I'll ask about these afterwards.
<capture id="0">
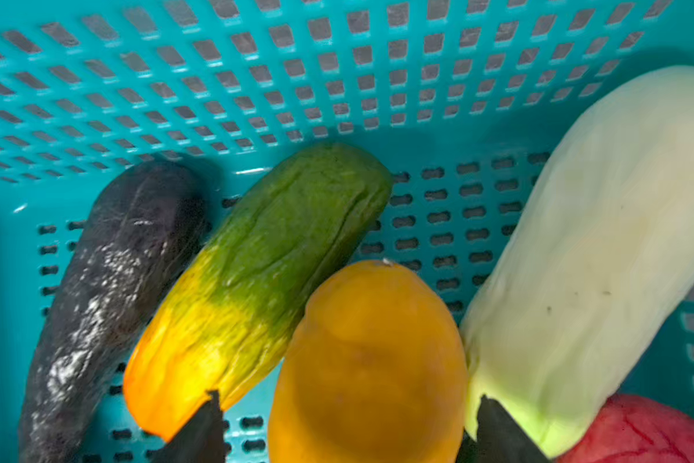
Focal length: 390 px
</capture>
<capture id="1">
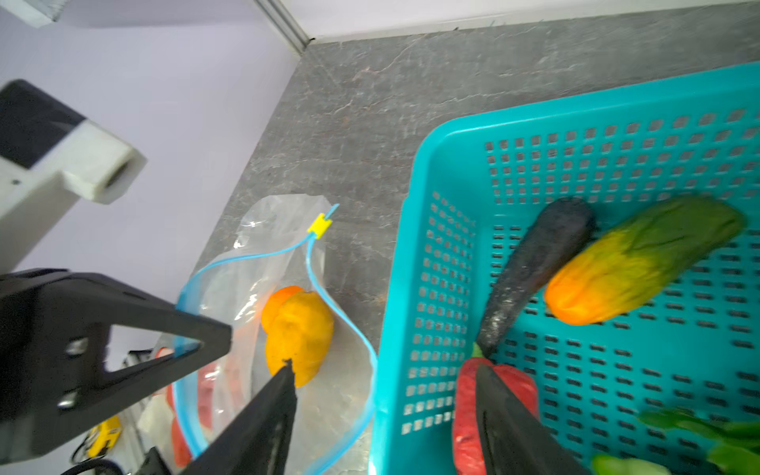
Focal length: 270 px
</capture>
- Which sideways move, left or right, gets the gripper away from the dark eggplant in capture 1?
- left
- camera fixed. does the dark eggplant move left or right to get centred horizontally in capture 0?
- right
